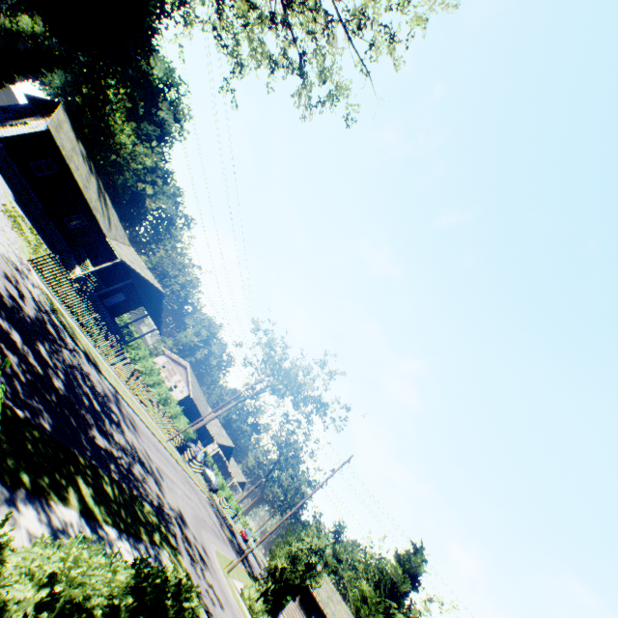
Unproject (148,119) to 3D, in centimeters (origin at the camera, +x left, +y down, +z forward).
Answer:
(3613, -4264, 6944)

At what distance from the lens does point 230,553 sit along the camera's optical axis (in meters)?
28.9

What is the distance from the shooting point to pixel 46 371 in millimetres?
9969

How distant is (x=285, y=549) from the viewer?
71.1 feet

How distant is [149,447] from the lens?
19.5 m

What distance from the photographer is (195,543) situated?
55.4 feet

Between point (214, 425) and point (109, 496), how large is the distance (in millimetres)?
54531

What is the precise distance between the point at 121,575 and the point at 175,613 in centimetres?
353

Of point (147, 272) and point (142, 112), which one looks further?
point (142, 112)

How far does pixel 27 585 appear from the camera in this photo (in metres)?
3.44

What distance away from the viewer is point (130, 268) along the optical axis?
3036 cm

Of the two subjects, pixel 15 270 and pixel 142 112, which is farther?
pixel 142 112

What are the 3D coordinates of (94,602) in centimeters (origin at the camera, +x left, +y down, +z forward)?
(325, 443, 468)

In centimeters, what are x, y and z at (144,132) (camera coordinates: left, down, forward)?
(3600, -3853, 6756)

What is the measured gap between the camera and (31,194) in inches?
1040

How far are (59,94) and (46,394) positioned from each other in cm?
9910

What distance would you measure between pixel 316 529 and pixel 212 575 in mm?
9534

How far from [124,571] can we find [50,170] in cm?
4267

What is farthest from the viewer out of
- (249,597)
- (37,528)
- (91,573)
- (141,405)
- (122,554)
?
(141,405)

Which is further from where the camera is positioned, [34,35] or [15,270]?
[34,35]

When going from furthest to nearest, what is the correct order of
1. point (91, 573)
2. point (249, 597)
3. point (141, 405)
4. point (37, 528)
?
point (141, 405) → point (249, 597) → point (37, 528) → point (91, 573)

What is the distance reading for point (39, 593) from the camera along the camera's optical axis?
389 cm

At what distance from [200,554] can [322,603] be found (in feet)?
68.7
